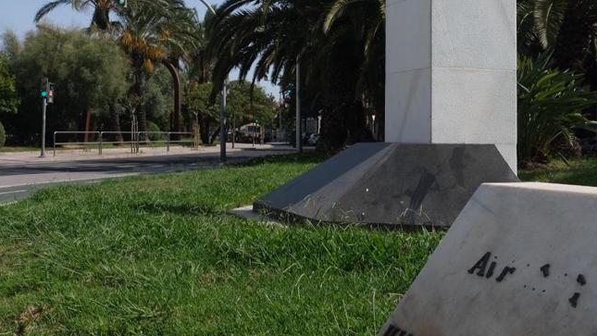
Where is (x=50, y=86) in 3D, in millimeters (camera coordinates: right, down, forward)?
(-12384, -4073, 41205)

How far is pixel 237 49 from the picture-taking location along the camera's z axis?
78.8ft

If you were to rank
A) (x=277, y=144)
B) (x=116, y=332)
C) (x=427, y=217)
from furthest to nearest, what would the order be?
(x=277, y=144) → (x=427, y=217) → (x=116, y=332)

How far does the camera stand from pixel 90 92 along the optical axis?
45049mm

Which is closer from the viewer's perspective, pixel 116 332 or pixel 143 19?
pixel 116 332

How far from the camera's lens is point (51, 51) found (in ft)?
147

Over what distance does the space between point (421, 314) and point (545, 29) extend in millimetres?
13485

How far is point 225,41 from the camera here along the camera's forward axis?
23.9 m

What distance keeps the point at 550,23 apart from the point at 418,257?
11748 mm

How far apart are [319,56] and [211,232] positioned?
14185 millimetres

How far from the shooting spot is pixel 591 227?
8.46ft

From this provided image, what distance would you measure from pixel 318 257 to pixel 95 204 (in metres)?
4.92

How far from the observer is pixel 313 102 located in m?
32.1

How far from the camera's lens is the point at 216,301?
192 inches

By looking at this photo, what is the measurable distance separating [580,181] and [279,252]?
630 centimetres

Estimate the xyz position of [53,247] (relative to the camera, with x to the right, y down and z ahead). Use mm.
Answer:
(-2092, 677, 7077)

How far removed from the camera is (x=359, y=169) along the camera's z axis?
7570 mm

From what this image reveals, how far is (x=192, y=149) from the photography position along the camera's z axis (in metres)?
49.4

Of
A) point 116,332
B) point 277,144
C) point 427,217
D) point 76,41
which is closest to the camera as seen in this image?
point 116,332

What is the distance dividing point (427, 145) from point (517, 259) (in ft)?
16.1

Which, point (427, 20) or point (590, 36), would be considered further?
point (590, 36)

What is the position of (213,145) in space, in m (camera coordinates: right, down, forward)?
(-6.30, -1.65, 61.19)
